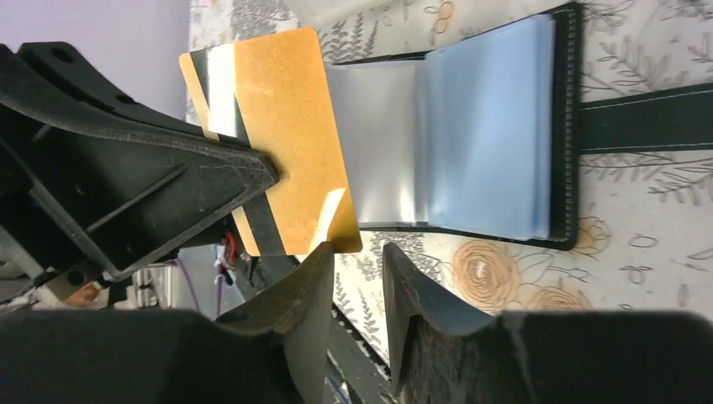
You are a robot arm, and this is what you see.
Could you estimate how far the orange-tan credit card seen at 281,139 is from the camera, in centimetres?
13.1 centimetres

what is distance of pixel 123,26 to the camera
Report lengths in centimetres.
56.1 centimetres

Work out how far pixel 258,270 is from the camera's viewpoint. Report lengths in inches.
16.8 inches

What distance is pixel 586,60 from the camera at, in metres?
0.148 metres

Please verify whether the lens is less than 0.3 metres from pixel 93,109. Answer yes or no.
yes

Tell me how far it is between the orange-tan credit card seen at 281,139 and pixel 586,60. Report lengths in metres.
0.128 metres

